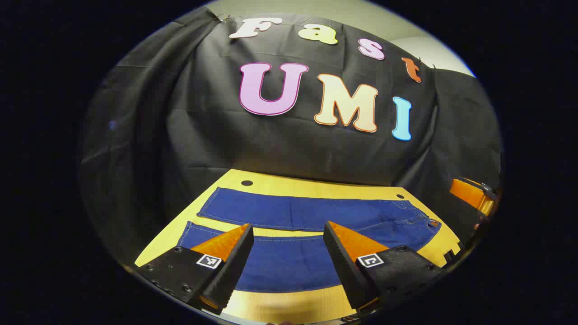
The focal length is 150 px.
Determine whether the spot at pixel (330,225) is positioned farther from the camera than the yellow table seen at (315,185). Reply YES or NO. NO
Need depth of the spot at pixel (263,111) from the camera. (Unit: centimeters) I'd say 59.5 centimeters.
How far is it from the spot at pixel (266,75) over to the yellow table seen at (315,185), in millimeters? Around 650 millimeters.
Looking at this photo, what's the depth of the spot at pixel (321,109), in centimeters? It's 59.4 centimeters away.
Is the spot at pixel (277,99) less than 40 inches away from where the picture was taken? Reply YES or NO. YES
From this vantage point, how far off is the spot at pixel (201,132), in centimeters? 63.4 centimeters.
